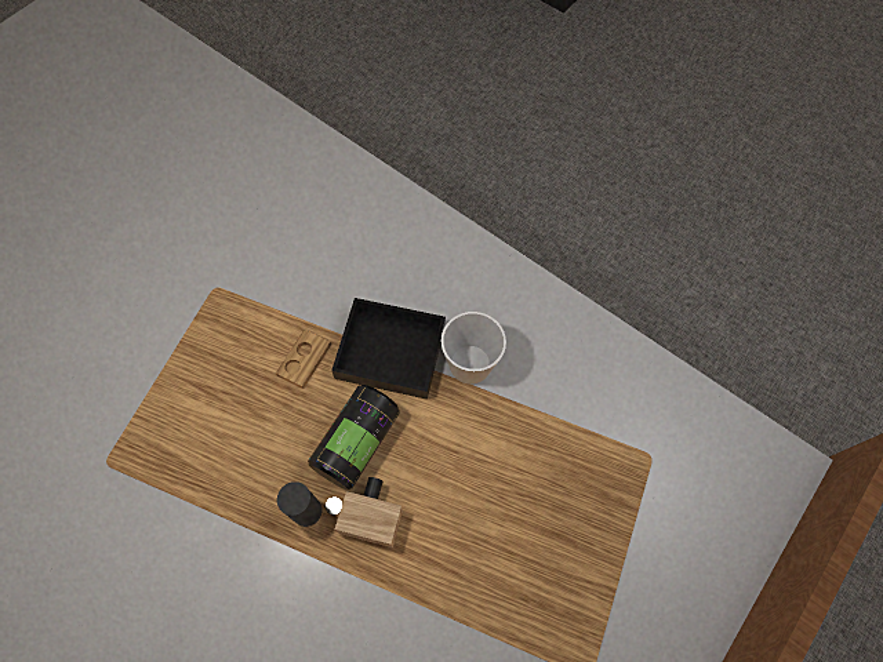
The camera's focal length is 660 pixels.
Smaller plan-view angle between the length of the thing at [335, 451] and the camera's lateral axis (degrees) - 60°
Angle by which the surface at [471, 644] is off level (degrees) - 0°
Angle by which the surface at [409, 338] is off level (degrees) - 0°
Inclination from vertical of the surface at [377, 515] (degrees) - 90°
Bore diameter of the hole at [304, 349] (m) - 0.02 m
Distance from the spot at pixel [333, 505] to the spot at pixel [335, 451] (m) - 0.08 m
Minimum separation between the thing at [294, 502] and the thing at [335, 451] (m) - 0.03 m
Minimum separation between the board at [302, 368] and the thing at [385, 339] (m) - 0.02 m
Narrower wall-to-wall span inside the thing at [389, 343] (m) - 0.10 m
